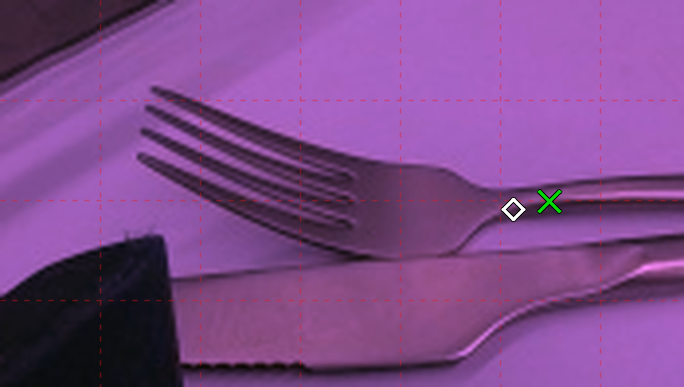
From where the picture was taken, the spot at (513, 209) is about 16.8 cm away.
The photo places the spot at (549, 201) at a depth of 16.7 cm.
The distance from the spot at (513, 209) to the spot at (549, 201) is 0.7 cm.
